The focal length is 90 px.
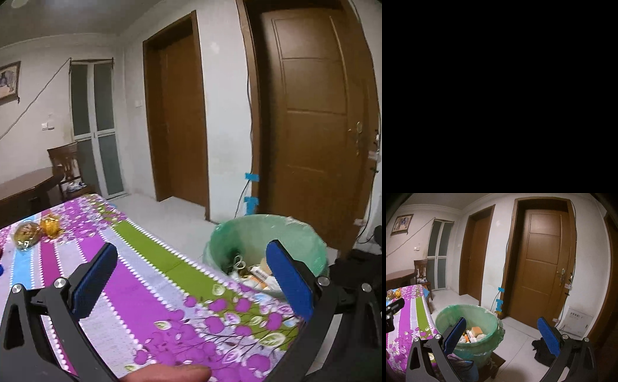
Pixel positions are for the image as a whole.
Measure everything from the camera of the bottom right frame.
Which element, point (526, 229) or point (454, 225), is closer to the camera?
point (526, 229)

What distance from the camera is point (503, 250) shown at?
1.273 m

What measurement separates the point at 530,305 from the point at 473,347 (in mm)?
1299

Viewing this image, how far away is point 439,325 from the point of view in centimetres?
25.9

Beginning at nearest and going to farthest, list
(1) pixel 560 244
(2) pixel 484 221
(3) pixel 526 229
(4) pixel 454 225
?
1. (1) pixel 560 244
2. (3) pixel 526 229
3. (2) pixel 484 221
4. (4) pixel 454 225

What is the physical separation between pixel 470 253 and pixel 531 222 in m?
1.602

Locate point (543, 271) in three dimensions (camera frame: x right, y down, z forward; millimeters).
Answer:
(608, -312, 1190)

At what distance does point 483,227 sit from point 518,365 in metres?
2.568

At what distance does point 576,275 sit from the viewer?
0.759 m

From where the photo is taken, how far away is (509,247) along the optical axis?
47.18 inches

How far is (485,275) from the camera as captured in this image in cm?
155.6

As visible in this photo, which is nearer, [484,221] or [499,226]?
[499,226]

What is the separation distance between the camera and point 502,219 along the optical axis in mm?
1162

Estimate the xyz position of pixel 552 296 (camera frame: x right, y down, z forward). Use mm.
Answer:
(742, 65, 1151)

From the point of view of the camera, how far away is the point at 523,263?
1353mm

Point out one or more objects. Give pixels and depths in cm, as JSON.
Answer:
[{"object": "tan sponge-like block", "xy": [476, 330], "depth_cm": 37.9}, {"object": "bin", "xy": [473, 313], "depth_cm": 41.9}, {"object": "dark cloth", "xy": [541, 351], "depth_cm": 81.0}, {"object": "brown door", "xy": [542, 265], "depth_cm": 118.1}, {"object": "low wooden stool", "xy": [497, 364], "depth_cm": 35.4}]

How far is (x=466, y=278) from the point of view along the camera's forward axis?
2.228 m

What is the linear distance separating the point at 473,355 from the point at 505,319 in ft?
4.543
